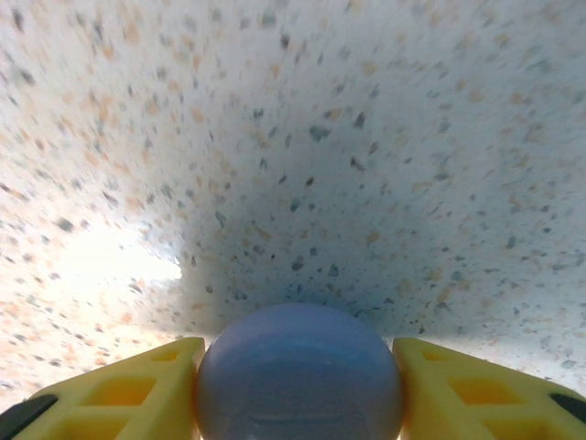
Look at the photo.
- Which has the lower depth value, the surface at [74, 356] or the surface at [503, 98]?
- The surface at [503, 98].
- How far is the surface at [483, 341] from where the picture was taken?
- About 10.1 centimetres.
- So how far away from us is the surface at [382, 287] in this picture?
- About 9.7 centimetres.
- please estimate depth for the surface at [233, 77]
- About 8.1 centimetres.
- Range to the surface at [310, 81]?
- About 8.1 centimetres.
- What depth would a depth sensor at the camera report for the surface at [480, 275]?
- About 9.5 centimetres.
